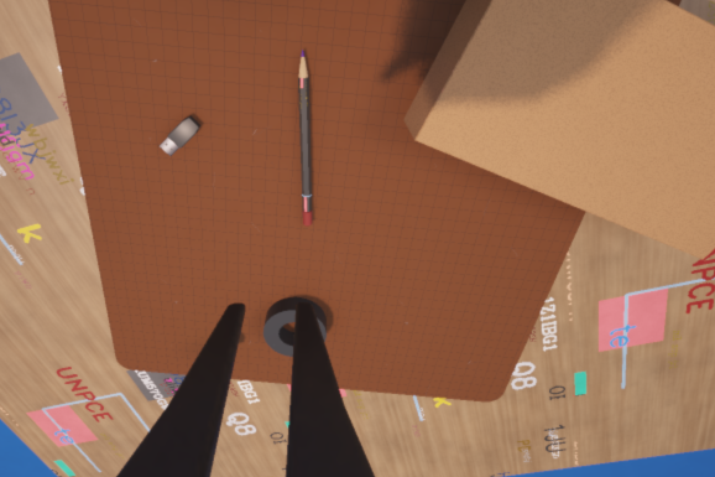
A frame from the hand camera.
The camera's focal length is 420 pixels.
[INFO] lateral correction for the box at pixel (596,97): right
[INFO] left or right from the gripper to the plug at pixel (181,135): left
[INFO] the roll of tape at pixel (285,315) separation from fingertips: 24 cm
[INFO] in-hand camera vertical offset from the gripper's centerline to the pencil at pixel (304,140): 1 cm up
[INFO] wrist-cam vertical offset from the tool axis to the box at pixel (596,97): 5 cm up
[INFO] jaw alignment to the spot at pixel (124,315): 18 cm to the left / 19 cm down
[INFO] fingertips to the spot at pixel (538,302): 34 cm
